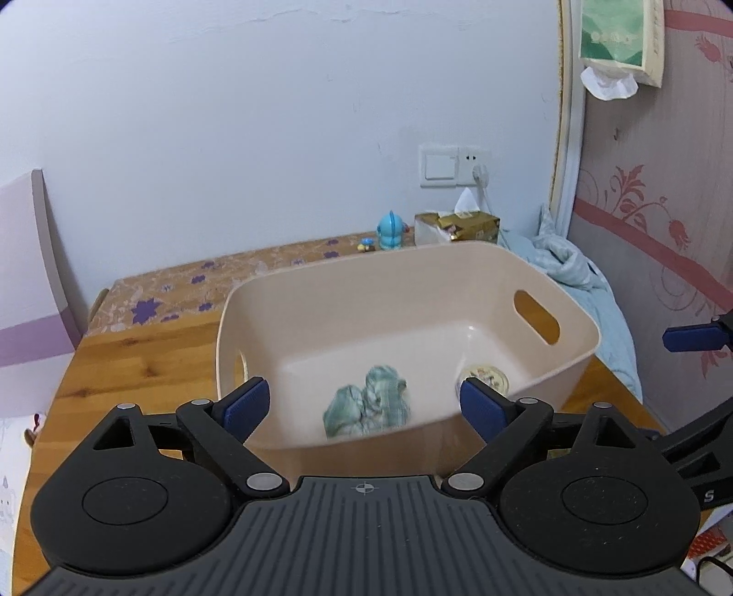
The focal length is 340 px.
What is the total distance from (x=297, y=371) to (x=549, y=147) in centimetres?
78.9

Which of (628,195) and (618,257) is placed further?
(618,257)

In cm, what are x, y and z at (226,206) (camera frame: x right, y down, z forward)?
(-26.4, -18.0, 59.4)

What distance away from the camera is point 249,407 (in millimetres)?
120

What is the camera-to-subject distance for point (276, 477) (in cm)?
6.3

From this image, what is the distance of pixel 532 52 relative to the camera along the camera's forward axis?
0.561m

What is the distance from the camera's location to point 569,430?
0.266 ft

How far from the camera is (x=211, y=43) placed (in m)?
0.421

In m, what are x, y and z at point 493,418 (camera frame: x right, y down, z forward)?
(0.045, 0.041, 0.108)

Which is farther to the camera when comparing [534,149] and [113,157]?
[534,149]

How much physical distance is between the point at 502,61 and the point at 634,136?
335mm

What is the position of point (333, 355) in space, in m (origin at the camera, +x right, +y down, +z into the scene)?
(-0.036, 0.062, 0.389)

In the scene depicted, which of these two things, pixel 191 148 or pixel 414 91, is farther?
pixel 414 91

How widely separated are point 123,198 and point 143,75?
24.1 cm

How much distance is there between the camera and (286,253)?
2.086 feet

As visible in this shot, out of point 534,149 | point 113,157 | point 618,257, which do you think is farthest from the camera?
point 534,149

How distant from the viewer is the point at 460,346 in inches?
15.67

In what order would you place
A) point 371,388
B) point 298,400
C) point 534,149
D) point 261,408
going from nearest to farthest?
point 261,408
point 371,388
point 298,400
point 534,149

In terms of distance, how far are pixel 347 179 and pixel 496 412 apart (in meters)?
0.603

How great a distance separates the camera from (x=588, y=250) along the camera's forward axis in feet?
2.394

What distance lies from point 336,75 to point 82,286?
68.8 cm

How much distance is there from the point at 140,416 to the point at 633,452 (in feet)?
0.429

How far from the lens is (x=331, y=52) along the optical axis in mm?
492
